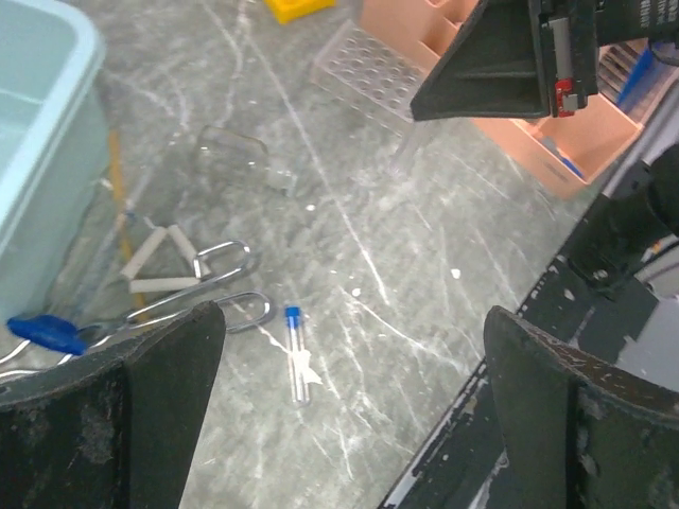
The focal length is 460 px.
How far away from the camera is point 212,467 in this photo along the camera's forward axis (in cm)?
36.2

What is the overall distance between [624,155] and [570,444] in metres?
0.60

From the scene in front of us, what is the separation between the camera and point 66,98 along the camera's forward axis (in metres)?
0.29

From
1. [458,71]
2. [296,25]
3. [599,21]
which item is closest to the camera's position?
[599,21]

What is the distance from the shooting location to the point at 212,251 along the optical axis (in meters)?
0.42

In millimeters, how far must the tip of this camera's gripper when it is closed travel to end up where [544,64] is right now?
155

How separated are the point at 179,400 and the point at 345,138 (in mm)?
408

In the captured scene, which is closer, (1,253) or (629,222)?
(1,253)

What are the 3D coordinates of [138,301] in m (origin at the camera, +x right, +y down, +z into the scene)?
(-0.167, 0.039, 0.393)

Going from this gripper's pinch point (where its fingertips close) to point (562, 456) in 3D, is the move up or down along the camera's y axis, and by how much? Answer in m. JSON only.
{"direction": "down", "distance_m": 0.020}

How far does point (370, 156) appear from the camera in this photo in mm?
488

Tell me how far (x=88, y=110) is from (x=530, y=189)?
0.44 m

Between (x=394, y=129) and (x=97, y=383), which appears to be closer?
(x=97, y=383)

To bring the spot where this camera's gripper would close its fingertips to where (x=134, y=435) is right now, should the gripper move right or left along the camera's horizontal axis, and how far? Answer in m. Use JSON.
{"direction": "left", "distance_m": 0.047}

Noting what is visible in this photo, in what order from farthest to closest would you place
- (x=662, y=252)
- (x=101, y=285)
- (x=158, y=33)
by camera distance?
(x=158, y=33) > (x=662, y=252) > (x=101, y=285)

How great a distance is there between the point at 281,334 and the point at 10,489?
0.34 m

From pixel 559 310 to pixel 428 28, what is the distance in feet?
1.09

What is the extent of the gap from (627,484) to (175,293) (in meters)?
0.38

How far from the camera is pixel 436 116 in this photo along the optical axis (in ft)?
0.88

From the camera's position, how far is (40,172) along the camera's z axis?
276 millimetres

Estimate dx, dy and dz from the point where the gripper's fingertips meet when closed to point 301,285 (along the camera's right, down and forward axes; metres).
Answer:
(-0.038, 0.010, 0.276)

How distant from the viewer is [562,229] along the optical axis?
19.79 inches

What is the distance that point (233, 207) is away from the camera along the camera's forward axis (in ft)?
1.44

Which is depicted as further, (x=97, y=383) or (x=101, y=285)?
(x=101, y=285)

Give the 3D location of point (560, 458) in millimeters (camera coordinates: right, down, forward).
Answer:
(43, 39, 85)

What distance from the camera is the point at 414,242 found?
1.516 feet

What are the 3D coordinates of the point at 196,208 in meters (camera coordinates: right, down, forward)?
(-0.131, -0.043, 0.432)
